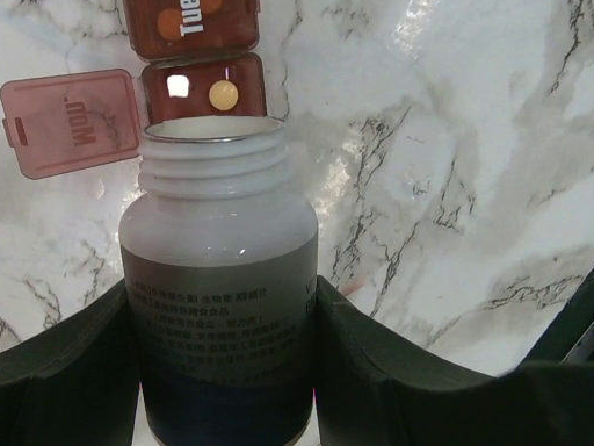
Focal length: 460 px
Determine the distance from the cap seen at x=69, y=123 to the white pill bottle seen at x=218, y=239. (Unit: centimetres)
Straight line: 7.0 cm.

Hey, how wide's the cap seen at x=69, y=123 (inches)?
It measures about 1.5 in.

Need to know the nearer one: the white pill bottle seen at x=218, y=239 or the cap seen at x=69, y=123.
The white pill bottle sits closer.

